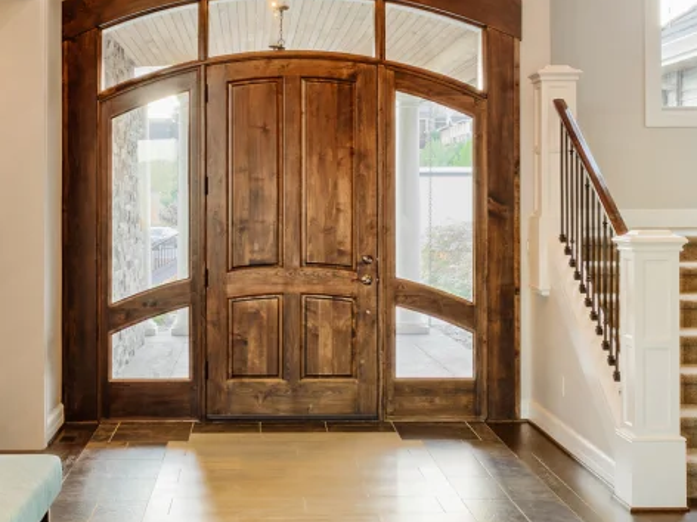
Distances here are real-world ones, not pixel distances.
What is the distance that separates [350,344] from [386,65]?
6.04ft

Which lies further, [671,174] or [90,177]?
[671,174]

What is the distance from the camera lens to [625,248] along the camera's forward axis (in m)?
4.77

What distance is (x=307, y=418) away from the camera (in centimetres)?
667

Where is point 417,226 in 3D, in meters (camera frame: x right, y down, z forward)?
(0.45, -0.23, 6.72)

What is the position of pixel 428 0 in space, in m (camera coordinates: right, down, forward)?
(0.53, -1.70, 6.63)

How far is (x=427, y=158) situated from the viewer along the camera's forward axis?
22.0ft

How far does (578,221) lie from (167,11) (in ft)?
9.68

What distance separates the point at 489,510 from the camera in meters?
4.68

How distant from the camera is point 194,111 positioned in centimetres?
659

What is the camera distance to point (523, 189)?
21.9 ft

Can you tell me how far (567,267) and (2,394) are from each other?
3.38 metres

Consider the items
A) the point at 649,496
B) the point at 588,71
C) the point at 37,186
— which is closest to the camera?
the point at 649,496

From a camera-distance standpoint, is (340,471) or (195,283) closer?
(340,471)

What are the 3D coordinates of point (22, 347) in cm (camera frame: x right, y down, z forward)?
(-187, 50, 585)

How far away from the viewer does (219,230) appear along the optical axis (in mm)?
6615

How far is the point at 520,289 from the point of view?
671cm

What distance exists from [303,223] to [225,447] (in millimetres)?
1574

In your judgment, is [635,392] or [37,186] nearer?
[635,392]

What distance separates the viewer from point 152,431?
6333 millimetres

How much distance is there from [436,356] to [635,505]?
7.39 feet

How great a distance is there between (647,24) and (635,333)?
3773mm

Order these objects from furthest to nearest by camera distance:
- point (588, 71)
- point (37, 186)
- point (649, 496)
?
point (588, 71) → point (37, 186) → point (649, 496)
